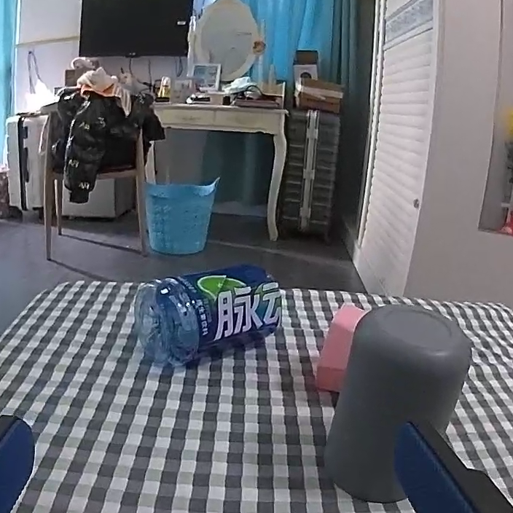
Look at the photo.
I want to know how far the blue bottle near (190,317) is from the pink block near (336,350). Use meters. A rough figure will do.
0.11 m
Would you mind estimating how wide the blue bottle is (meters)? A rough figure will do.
0.06 m
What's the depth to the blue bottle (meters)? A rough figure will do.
0.33 m
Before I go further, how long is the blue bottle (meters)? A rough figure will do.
0.12 m
